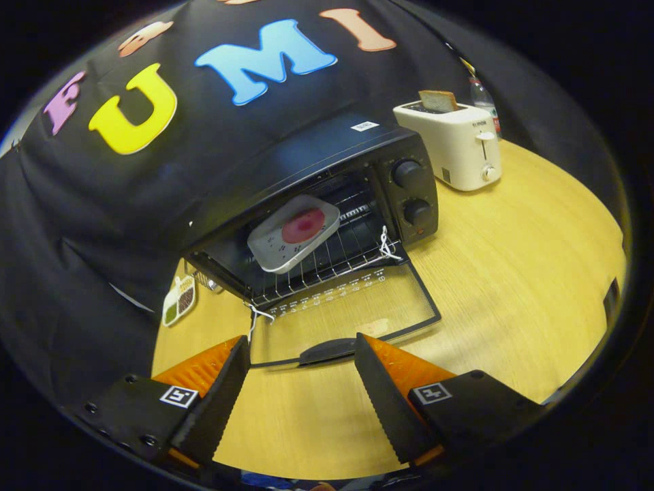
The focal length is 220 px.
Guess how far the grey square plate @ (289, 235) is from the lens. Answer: 35.0 cm
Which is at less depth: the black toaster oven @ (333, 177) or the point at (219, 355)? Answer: the point at (219, 355)
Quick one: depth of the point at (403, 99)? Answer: 56.5 cm
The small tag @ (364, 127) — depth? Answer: 24.5 cm
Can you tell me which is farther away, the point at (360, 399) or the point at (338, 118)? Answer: the point at (338, 118)
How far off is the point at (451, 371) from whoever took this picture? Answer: 18.7 cm
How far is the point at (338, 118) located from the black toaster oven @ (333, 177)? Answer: 19.9 cm
